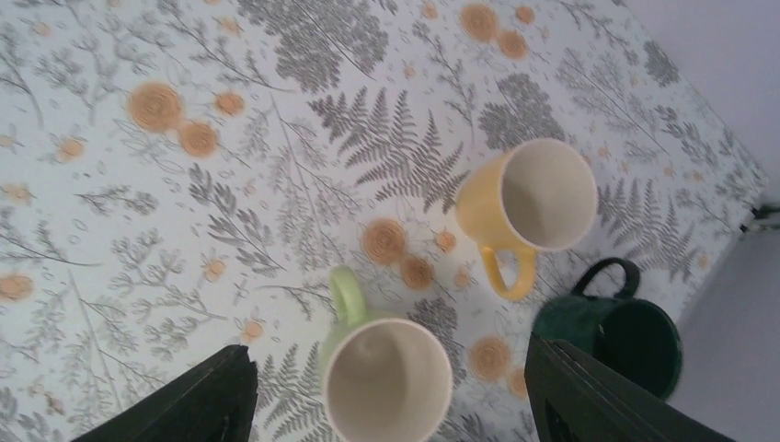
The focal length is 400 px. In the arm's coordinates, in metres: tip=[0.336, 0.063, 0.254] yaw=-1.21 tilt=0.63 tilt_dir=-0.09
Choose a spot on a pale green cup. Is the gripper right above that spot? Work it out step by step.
Pale green cup: pixel (382, 373)
Going straight down, the gripper lands at: (315, 298)
Gap right in the picture ≈ 0.055 m
Gap up in the picture ≈ -0.063 m
Picture right, in the arm's axes = (cos(yaw), sin(yaw)) = (cos(-1.21), sin(-1.21)) = (0.353, -0.936)
Picture up, in the arm's axes = (-sin(yaw), cos(yaw)) = (0.936, 0.353)
Move = gap right × picture right + gap up × picture up = 0.055 × (0.353, -0.936) + (-0.063) × (0.936, 0.353) = (-0.040, -0.074) m
Goal = tip + move = (0.336, 0.063) + (-0.040, -0.074) = (0.296, -0.011) m
Distance to move = √((-0.040)² + (-0.074)²) = 0.084 m
Lined up (within 0.02 m)? 0.084 ≥ 0.02, so no
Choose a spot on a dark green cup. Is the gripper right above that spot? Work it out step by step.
Dark green cup: pixel (615, 336)
Going straight down, the gripper lands at: (315, 298)
Gap right in the picture ≈ 0.261 m
Gap up in the picture ≈ -0.037 m
Picture right, in the arm's axes = (cos(yaw), sin(yaw)) = (cos(-1.21), sin(-1.21)) = (0.353, -0.936)
Picture up, in the arm's axes = (-sin(yaw), cos(yaw)) = (0.936, 0.353)
Move = gap right × picture right + gap up × picture up = 0.261 × (0.353, -0.936) + (-0.037) × (0.936, 0.353) = (0.058, -0.257) m
Goal = tip + move = (0.336, 0.063) + (0.058, -0.257) = (0.394, -0.194) m
Distance to move = √(0.058² + (-0.257)²) = 0.263 m
Lined up (within 0.02 m)? 0.263 ≥ 0.02, so no
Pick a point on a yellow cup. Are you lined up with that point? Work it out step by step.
Yellow cup: pixel (529, 197)
Going straight down, the gripper lands at: (315, 298)
Gap right in the picture ≈ 0.182 m
Gap up in the picture ≈ 0.086 m
Picture right, in the arm's axes = (cos(yaw), sin(yaw)) = (cos(-1.21), sin(-1.21)) = (0.353, -0.936)
Picture up, in the arm's axes = (-sin(yaw), cos(yaw)) = (0.936, 0.353)
Move = gap right × picture right + gap up × picture up = 0.182 × (0.353, -0.936) + 0.086 × (0.936, 0.353) = (0.145, -0.140) m
Goal = tip + move = (0.336, 0.063) + (0.145, -0.140) = (0.481, -0.077) m
Distance to move = √(0.145² + (-0.140)²) = 0.202 m
Lined up (within 0.02 m)? 0.202 ≥ 0.02, so no
